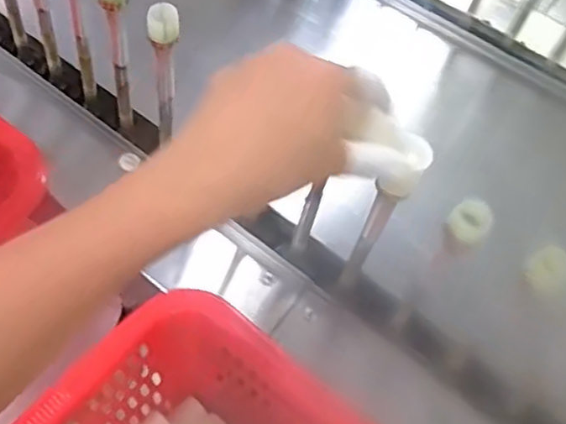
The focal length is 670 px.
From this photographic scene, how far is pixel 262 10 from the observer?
0.852 meters

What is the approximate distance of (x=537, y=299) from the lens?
2.752 ft

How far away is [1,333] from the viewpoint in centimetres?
29.7

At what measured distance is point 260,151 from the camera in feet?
1.046

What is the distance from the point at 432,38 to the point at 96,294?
61.9cm

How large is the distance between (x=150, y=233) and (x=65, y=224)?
4.1cm

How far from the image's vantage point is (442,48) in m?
0.809

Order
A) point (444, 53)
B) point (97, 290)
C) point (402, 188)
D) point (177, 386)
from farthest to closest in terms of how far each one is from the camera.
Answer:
point (444, 53)
point (177, 386)
point (402, 188)
point (97, 290)

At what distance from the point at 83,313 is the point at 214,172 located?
0.088 metres

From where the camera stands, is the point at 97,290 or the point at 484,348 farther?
the point at 484,348

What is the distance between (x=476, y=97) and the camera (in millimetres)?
812

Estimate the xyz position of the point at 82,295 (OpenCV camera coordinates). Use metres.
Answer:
(-0.091, 0.037, 0.304)

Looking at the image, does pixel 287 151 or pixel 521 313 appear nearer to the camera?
pixel 287 151

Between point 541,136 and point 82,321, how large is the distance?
63.2cm

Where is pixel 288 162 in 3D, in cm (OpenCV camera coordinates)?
(0.2, -2.4, 32.9)

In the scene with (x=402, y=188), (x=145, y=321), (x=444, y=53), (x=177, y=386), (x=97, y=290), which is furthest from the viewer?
(x=444, y=53)

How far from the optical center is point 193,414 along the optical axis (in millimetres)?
664

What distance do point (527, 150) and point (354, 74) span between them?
21.24 inches

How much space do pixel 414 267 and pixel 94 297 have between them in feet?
2.139

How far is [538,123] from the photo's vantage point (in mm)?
790

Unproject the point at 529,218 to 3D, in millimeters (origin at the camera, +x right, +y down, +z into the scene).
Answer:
(291, 5, 831)

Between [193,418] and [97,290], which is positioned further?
[193,418]

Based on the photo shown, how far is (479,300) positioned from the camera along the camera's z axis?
87.0 centimetres
